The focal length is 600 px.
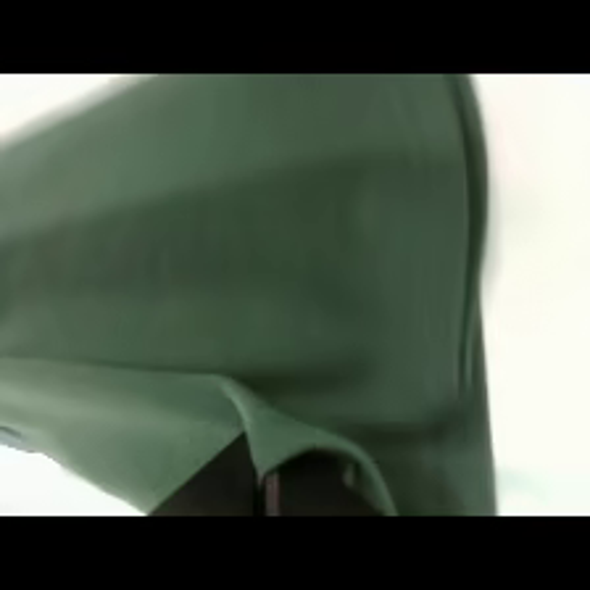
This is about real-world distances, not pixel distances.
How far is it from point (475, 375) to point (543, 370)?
2.3cm

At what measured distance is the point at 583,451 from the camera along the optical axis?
19.1 cm

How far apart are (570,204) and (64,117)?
22.9 centimetres

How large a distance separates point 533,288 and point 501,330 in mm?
18

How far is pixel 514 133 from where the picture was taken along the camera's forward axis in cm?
17.6

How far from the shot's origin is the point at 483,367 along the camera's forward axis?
0.205m

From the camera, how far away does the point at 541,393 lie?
0.194m

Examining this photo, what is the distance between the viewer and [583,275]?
0.175 meters

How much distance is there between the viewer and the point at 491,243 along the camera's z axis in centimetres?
19.1

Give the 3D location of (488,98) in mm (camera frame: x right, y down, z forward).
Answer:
(68, -68, 178)

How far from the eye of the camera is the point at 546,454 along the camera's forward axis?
199mm

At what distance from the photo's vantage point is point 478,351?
20.5 centimetres

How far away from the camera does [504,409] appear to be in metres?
0.204

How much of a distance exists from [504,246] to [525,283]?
13 millimetres

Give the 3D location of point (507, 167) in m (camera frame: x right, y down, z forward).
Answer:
(0.075, -0.048, 0.181)

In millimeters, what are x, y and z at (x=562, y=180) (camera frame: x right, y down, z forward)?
(87, -42, 172)

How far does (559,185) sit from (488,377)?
0.066 metres
